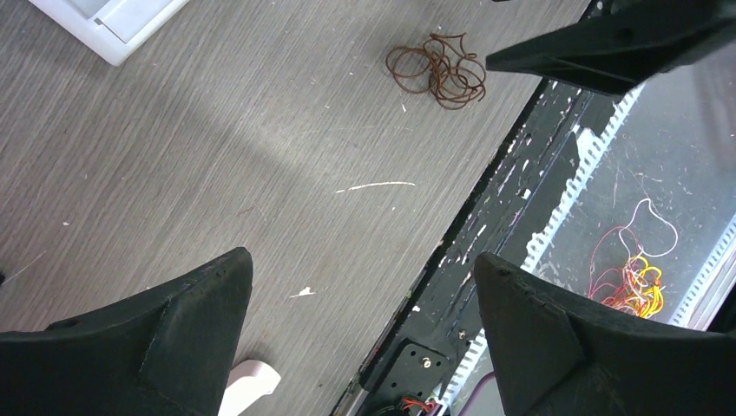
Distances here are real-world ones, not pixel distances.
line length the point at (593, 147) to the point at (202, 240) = 438mm
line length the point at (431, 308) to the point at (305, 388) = 154mm
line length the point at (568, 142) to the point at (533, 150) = 48mm
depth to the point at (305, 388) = 373mm
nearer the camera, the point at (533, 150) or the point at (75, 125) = the point at (75, 125)
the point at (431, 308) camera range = 409mm
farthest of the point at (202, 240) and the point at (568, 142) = the point at (568, 142)
